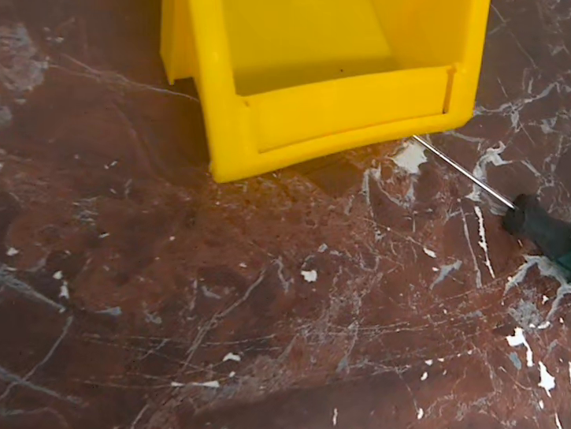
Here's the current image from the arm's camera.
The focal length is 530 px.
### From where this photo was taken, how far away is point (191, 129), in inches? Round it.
9 in

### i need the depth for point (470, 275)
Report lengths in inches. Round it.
10 in

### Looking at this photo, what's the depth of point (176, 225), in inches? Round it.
9 in

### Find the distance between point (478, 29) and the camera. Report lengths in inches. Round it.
9 in

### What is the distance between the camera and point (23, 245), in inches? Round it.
8 in

